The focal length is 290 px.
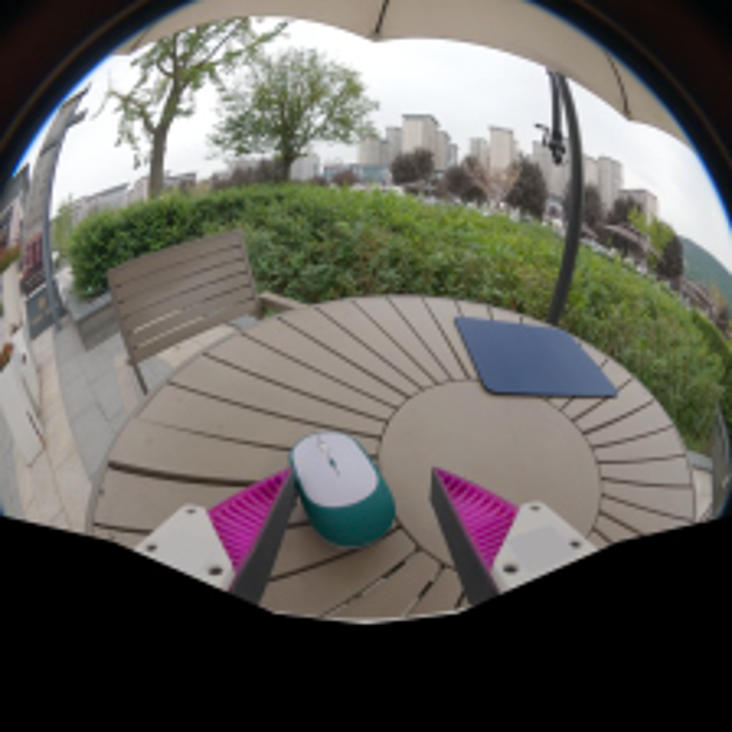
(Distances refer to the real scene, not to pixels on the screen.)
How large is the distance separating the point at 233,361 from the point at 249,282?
0.595 metres

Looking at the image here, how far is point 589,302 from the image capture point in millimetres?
1336

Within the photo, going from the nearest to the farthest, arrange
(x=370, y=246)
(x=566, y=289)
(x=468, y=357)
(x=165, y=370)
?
(x=468, y=357) → (x=566, y=289) → (x=165, y=370) → (x=370, y=246)

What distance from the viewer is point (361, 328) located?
429 mm

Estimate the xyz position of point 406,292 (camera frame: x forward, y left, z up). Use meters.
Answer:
(1.752, -0.254, 0.456)

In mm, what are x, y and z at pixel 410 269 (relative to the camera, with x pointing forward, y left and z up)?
(1695, -270, 592)

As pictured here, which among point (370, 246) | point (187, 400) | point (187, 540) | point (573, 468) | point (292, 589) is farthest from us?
point (370, 246)

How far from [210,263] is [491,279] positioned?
1.323 metres

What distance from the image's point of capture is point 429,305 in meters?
0.523

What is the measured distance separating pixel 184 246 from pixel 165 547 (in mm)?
863

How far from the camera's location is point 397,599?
0.429 ft

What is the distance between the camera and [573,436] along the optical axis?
0.814 ft

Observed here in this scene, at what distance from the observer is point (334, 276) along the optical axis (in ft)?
6.367

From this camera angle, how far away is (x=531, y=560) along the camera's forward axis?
0.201 feet

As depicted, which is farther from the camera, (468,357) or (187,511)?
(468,357)

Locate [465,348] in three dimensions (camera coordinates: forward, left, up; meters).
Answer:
(0.394, -0.142, 0.024)

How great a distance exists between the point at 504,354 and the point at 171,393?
0.443 metres

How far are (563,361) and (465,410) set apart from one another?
0.761 feet

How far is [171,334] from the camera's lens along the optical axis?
25.91 inches

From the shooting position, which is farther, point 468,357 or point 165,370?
point 165,370

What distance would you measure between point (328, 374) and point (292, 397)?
54mm

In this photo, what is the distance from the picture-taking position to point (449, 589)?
5.31 inches
